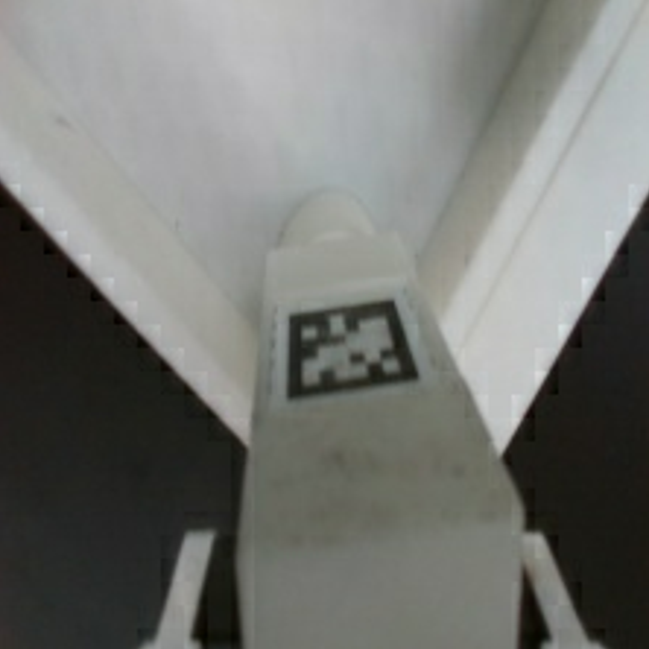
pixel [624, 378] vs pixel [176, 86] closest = pixel [176, 86]
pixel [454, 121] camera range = 5.1 inches
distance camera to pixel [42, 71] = 4.7 inches
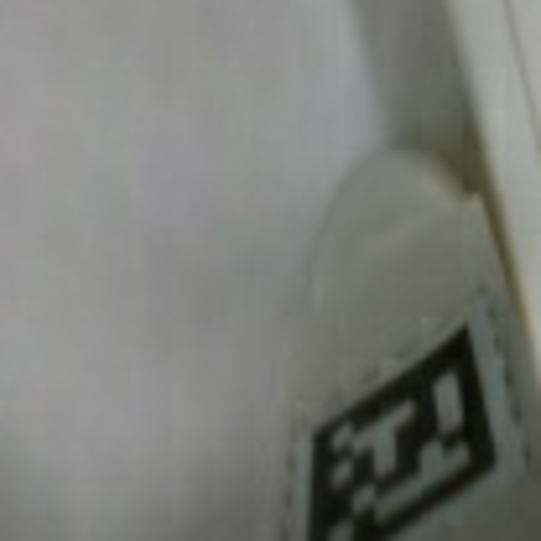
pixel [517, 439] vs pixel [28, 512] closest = pixel [517, 439]
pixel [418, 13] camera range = 5.6 inches
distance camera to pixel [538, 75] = 4.6 inches
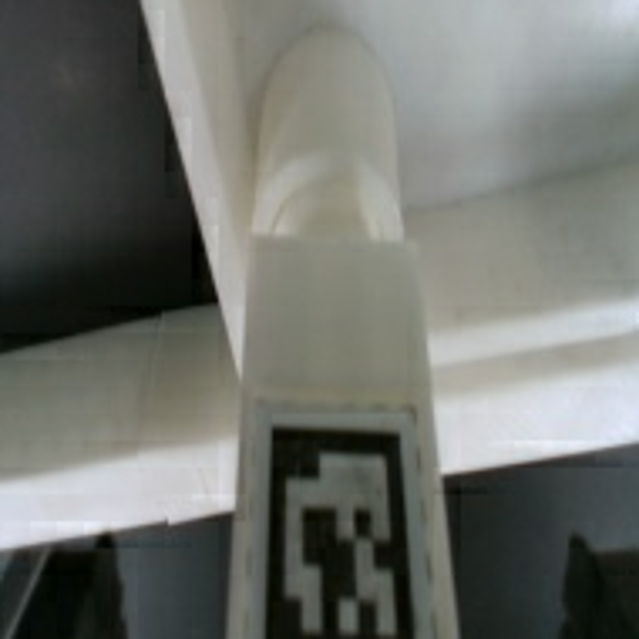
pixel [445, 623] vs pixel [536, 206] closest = pixel [445, 623]
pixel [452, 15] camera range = 4.8 inches
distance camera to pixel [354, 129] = 4.4 inches
